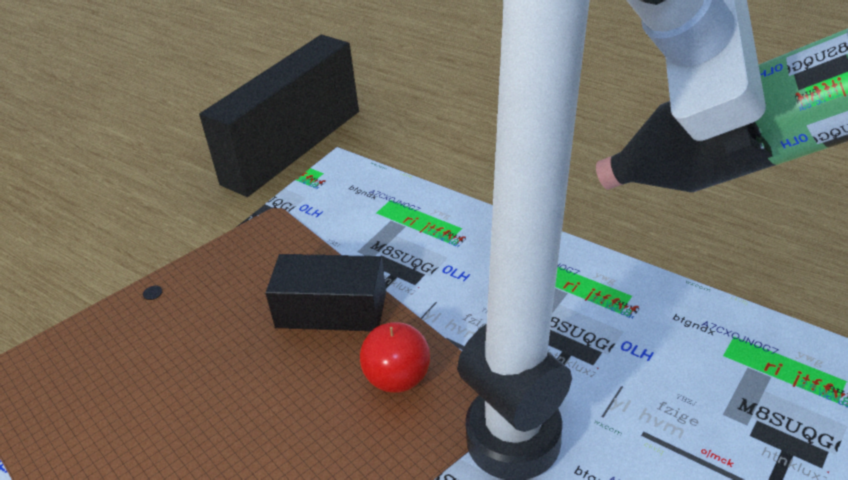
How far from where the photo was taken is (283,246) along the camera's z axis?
983mm

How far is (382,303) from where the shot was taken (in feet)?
2.92

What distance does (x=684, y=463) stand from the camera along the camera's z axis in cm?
73.0

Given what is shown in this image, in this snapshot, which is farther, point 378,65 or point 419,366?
point 378,65

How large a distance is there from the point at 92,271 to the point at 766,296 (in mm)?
1732

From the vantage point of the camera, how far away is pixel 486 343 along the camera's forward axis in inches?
26.17

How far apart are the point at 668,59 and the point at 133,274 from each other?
184.8cm

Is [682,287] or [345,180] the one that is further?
[345,180]

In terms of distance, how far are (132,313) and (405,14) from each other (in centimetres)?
254.1

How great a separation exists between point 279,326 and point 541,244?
1.292 ft

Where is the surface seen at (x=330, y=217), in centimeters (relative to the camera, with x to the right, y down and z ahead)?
(-11.5, -2.8, 102.1)

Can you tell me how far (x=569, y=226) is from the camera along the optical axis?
2240mm

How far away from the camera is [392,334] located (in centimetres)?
77.8

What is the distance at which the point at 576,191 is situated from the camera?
7.714 feet

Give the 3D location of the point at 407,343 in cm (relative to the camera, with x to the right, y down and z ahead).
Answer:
(-1.5, 9.7, 77.6)

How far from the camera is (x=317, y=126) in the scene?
2.58 m
